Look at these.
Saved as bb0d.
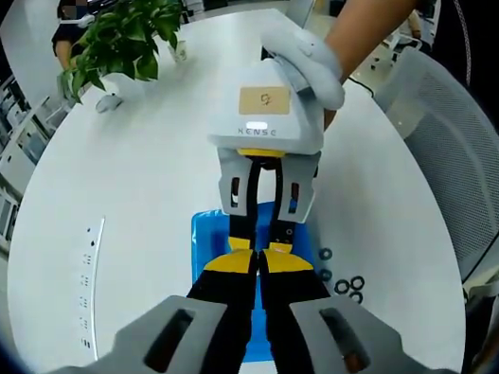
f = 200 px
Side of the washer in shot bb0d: right.
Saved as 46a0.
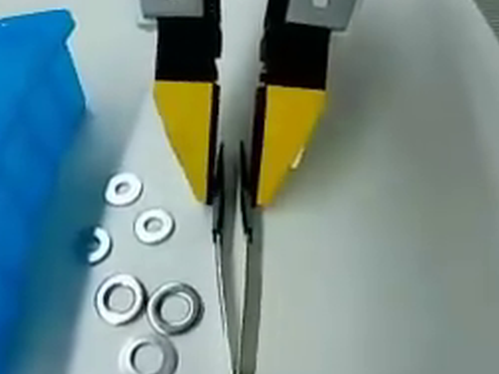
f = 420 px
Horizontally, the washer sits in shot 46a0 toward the left.
